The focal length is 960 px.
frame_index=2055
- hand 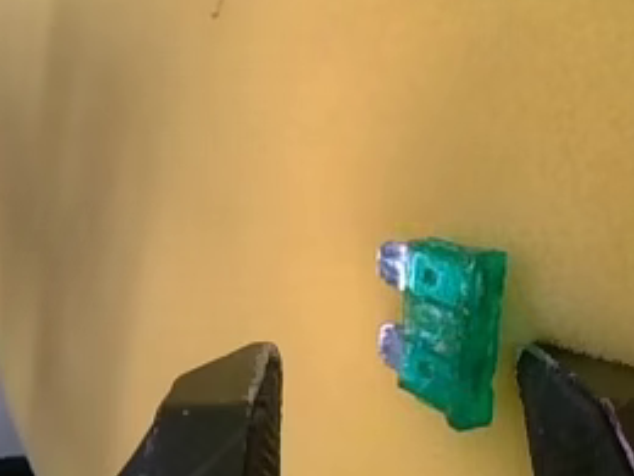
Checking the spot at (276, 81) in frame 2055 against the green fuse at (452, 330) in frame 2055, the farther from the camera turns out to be the spot at (276, 81) in frame 2055.
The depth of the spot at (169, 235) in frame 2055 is 17.1 cm.
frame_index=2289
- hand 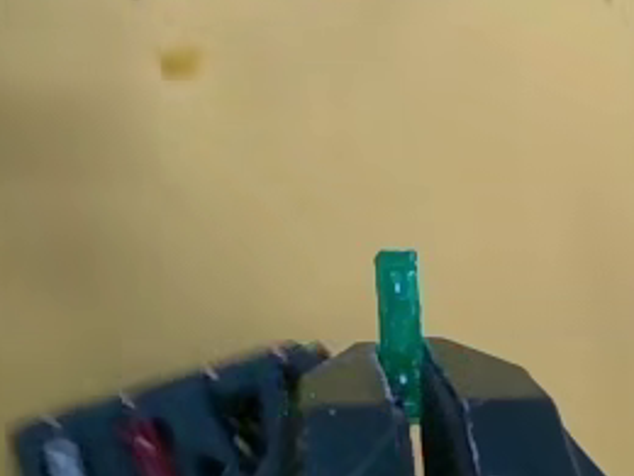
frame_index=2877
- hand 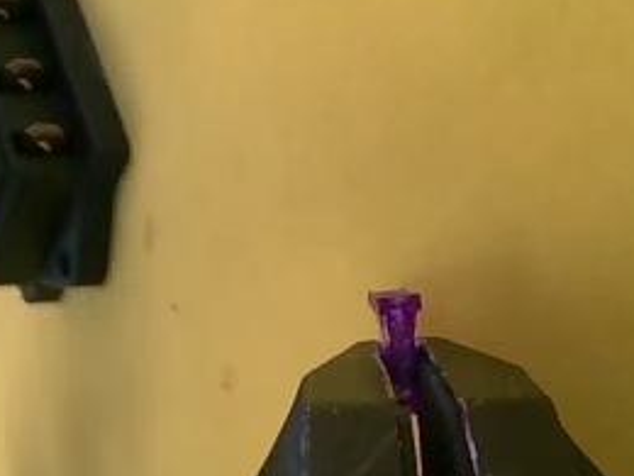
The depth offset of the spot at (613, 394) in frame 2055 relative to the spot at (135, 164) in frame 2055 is -10.5 cm.
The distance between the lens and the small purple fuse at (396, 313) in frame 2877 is 10.1 cm.
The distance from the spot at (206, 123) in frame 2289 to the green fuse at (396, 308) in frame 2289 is 14.8 cm.
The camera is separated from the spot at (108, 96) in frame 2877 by 17.2 cm.
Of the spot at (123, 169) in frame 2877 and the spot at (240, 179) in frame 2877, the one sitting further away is the spot at (123, 169) in frame 2877.
